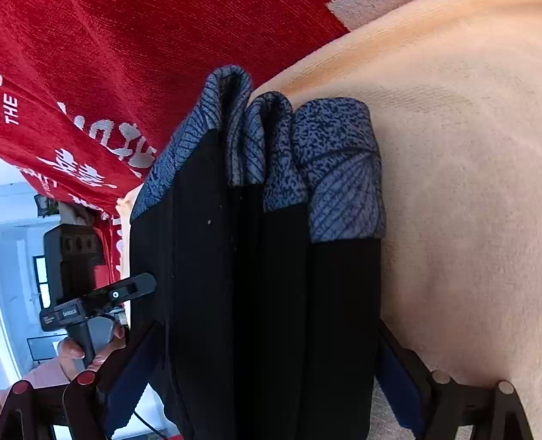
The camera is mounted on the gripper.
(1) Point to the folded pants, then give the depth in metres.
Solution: x=259, y=284, 0.10 metres
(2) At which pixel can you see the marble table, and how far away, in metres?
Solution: can't see any marble table
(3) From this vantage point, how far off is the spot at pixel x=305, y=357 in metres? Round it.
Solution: 0.08
